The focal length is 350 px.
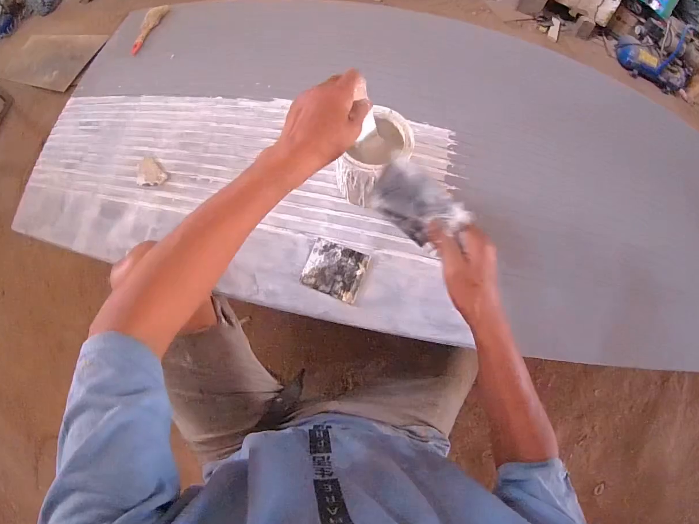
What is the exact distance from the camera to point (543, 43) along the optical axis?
1079 mm

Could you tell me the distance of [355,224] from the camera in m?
0.559

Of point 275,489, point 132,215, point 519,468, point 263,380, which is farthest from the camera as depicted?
point 132,215

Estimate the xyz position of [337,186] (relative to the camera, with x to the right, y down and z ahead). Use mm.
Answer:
(-20, -124, 566)

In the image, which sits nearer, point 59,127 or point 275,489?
point 275,489

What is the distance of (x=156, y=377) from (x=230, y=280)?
28.8 cm

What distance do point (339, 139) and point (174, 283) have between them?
0.696ft

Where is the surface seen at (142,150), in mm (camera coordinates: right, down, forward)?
(-404, -219, 579)

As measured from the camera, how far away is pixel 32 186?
57.3cm

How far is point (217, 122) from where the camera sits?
59.4 centimetres

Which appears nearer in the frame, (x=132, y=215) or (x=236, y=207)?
(x=236, y=207)

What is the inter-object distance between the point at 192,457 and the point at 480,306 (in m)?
0.472

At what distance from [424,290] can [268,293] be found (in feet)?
0.785

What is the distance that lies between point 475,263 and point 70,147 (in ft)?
2.785

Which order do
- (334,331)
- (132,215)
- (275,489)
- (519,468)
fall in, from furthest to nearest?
(334,331), (132,215), (519,468), (275,489)

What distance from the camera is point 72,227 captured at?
0.558m

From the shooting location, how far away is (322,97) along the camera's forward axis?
33.5 centimetres

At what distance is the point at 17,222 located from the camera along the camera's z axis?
57.1 cm

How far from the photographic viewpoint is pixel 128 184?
564 millimetres

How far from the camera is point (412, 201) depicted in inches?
14.82

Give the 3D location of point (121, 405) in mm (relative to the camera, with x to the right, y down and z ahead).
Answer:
(-158, 102, 195)

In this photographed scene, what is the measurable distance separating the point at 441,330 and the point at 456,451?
1.537 ft

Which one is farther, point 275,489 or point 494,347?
point 494,347
